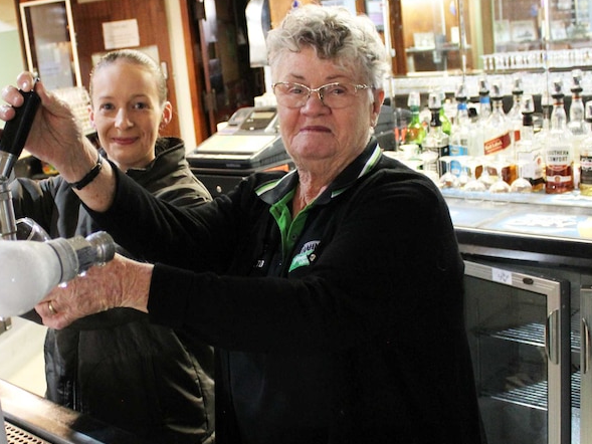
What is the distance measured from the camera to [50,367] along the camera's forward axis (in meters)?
1.83

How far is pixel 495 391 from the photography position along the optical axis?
2.74 meters

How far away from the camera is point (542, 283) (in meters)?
2.15

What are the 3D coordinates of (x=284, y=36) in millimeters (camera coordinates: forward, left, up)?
(1400, 19, 325)

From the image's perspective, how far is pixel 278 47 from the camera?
56.4 inches

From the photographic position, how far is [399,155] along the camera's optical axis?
130 inches

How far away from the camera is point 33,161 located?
5.95 meters

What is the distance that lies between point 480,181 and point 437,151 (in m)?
0.26

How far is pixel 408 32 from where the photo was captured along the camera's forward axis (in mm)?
3872

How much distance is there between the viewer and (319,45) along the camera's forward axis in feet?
4.51

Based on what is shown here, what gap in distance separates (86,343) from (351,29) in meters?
0.88

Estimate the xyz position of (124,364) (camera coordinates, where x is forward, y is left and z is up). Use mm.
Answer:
(1710, 369, -305)

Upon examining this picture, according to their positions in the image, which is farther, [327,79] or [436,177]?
[436,177]

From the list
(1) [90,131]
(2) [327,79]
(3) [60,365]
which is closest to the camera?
(2) [327,79]

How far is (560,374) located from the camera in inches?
87.2

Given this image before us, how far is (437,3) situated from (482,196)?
1.57 metres

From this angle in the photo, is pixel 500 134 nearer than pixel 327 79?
No

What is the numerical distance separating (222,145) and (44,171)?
2.74 metres

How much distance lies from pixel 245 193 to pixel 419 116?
1976mm

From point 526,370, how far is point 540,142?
82 cm

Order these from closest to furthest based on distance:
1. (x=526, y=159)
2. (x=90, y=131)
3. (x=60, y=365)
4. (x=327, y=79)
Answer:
(x=327, y=79) < (x=60, y=365) < (x=526, y=159) < (x=90, y=131)

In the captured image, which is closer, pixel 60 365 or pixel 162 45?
pixel 60 365

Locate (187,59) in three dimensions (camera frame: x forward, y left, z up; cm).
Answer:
(752, 102, 153)
